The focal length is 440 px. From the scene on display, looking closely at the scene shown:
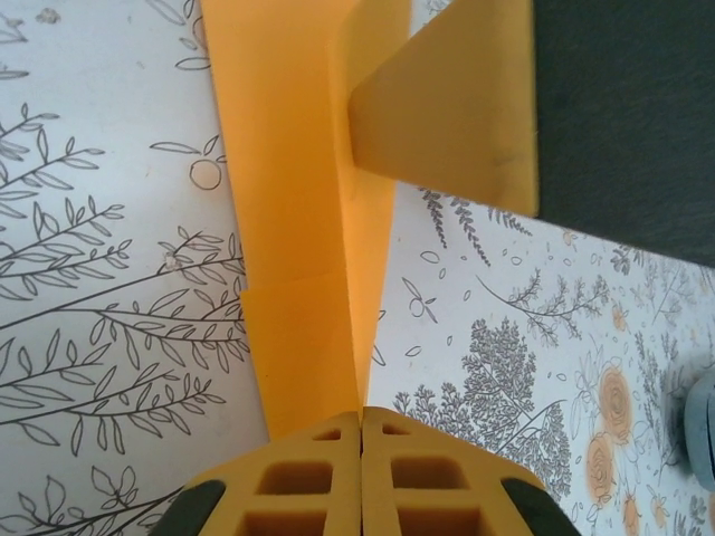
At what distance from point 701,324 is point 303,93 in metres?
0.419

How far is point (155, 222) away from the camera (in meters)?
0.100

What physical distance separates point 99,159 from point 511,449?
16.6 centimetres

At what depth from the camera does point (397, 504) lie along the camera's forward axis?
0.058 metres

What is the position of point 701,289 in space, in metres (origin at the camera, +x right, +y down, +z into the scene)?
(0.319, 0.020, 0.398)

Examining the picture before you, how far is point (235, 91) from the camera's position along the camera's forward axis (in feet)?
0.373

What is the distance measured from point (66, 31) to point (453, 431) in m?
0.155

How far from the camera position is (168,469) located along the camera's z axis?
0.092 m

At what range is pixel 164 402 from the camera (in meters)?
0.094

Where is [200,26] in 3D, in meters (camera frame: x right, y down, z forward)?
(-0.041, -0.066, 0.118)

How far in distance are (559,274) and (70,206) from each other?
0.693 feet

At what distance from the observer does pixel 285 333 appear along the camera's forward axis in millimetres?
107

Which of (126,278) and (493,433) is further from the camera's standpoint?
(493,433)

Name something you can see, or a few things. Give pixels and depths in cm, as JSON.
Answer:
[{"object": "paper", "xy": [296, 223], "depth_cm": 10.8}]

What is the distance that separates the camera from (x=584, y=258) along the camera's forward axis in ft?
0.811

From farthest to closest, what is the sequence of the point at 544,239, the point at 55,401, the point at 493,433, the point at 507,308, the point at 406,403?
the point at 544,239
the point at 507,308
the point at 493,433
the point at 406,403
the point at 55,401

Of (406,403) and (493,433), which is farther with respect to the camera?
(493,433)

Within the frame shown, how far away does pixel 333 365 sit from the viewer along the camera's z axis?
10.4 cm
